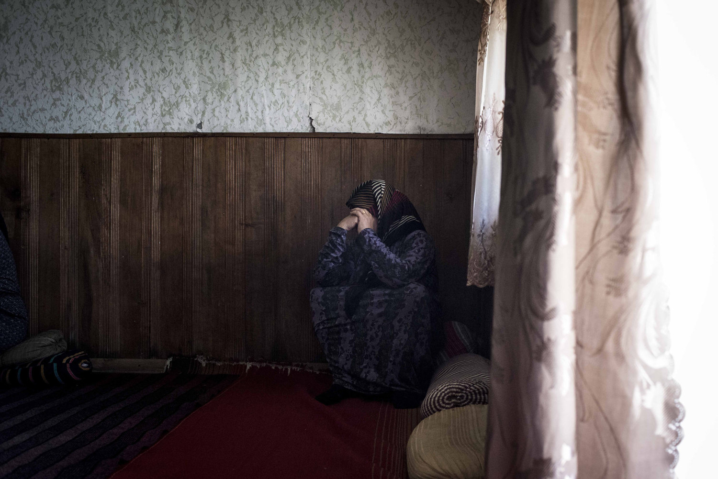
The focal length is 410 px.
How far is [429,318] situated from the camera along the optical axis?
200 cm

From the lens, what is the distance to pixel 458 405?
156 cm

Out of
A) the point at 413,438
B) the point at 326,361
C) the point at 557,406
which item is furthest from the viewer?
the point at 326,361

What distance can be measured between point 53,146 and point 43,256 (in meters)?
0.73

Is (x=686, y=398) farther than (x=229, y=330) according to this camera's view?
No

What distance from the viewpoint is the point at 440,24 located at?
102 inches

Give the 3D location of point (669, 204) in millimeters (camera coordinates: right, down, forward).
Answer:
(569, -64, 753)

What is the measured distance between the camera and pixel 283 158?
2.61 metres

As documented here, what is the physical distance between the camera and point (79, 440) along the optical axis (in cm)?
160

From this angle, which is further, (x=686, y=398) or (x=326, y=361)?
(x=326, y=361)

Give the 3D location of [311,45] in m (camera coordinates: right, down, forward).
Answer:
(-0.31, -1.25, 2.65)

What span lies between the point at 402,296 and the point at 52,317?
7.63ft

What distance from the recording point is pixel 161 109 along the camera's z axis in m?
2.72

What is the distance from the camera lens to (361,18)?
8.63 ft

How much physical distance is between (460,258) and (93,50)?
2771mm

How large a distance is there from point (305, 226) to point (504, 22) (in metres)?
1.54

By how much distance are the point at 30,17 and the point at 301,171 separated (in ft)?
6.96

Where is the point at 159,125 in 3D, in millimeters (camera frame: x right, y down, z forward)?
(-1321, -753, 2715)

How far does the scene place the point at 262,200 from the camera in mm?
2617

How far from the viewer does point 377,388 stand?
2027mm

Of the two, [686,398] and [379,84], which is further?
[379,84]

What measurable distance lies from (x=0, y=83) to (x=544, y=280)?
362 centimetres

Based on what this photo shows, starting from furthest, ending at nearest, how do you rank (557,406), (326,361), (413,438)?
(326,361), (413,438), (557,406)
